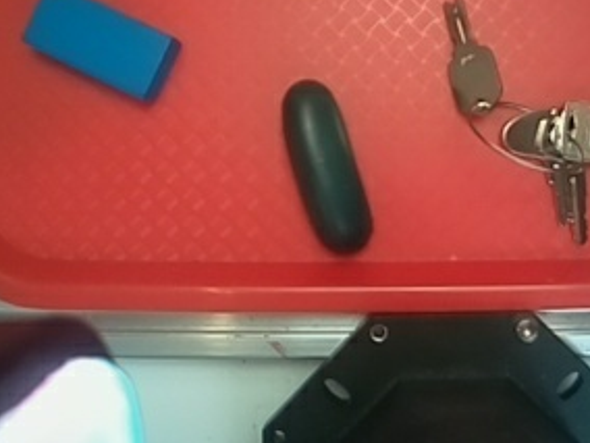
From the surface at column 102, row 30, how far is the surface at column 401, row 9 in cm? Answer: I'd say 12.9 cm.
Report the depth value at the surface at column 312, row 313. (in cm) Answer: Roughly 28.9 cm.
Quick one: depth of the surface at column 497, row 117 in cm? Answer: Roughly 28.3 cm.
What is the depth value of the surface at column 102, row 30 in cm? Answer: Its depth is about 29.6 cm.
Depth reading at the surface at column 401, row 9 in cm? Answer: Maybe 28.5 cm.
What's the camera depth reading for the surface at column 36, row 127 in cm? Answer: Close to 31.0 cm.
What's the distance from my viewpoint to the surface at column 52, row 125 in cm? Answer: Close to 30.9 cm.
